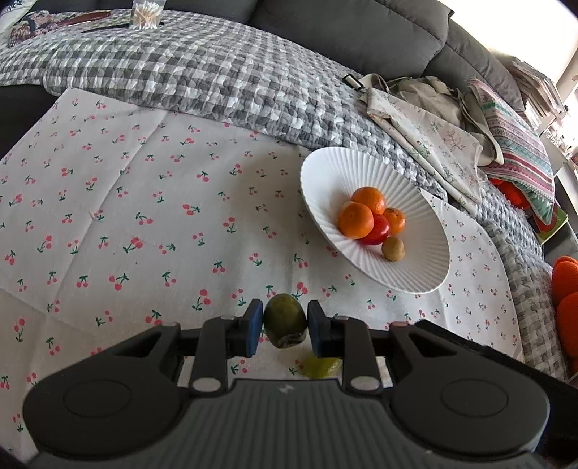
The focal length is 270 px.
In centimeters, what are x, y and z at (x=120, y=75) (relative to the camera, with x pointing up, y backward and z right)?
(24.0, -27.7, -23.7)

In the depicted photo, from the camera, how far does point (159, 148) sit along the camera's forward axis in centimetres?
27.7

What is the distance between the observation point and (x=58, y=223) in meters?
0.18

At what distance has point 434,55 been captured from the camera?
648 mm

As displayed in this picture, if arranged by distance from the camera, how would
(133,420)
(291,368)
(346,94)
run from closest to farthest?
(133,420) < (291,368) < (346,94)

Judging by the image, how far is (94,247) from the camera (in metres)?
0.19

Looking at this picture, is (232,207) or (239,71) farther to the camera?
(239,71)

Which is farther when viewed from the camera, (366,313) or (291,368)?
(366,313)

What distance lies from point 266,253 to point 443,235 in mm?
240

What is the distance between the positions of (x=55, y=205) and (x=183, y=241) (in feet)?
0.47

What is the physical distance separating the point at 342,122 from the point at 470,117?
469 millimetres

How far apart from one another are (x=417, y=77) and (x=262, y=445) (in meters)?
0.97

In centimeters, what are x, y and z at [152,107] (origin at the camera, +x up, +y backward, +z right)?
(18.8, -30.9, -18.4)

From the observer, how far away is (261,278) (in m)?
0.23

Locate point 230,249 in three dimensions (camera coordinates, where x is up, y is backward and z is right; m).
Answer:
(-0.007, -0.237, -0.049)

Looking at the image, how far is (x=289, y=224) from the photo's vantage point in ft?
0.91

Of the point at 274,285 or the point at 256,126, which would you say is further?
the point at 256,126

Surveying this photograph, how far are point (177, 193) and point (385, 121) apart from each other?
356 mm

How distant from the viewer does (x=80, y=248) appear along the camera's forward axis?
18.1 centimetres

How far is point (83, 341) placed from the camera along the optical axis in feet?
0.47

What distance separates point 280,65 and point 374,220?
32.5cm

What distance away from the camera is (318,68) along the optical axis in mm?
549

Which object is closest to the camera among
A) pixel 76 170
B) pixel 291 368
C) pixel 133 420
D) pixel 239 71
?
pixel 133 420
